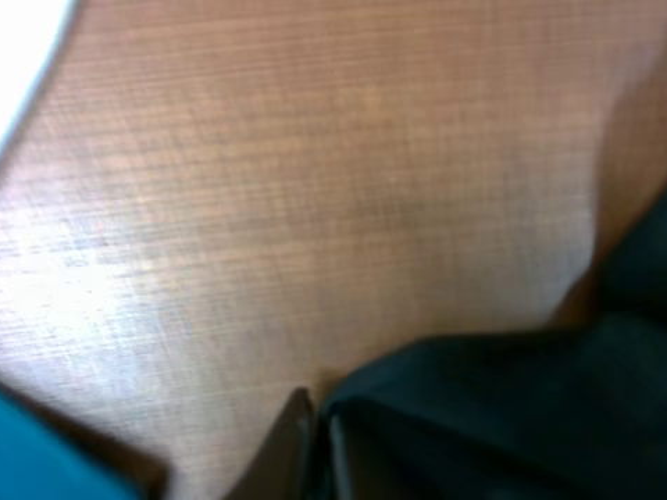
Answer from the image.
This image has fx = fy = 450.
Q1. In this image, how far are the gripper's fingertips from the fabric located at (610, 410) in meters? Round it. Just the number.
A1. 0.08

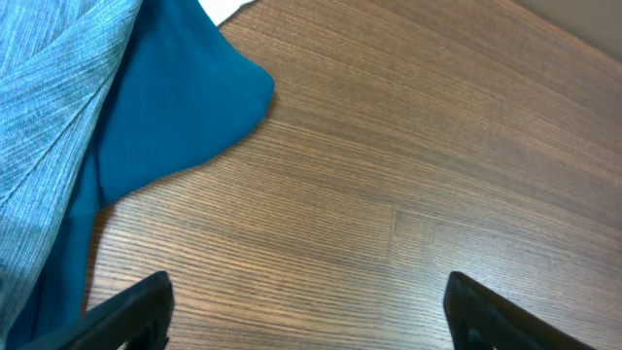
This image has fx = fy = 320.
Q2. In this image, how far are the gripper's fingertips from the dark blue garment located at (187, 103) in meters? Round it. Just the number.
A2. 0.15

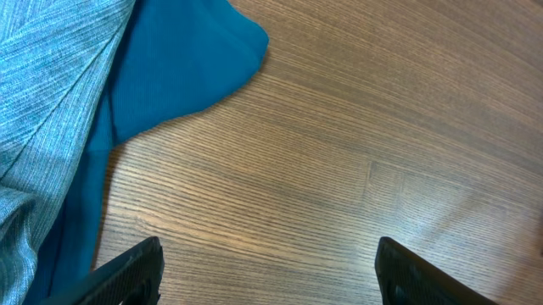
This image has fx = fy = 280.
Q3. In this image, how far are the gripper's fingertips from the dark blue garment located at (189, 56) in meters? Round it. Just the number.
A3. 0.15

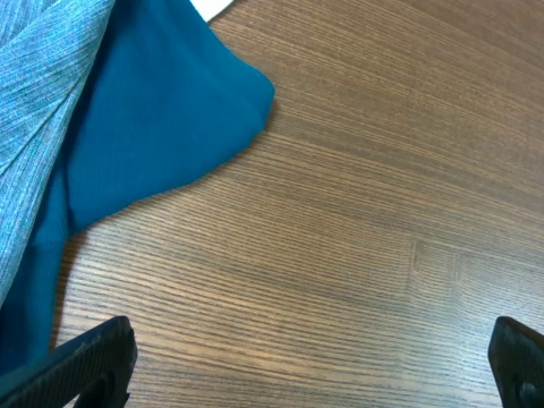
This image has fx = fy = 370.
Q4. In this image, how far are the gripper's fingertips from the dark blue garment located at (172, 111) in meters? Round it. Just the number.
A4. 0.16

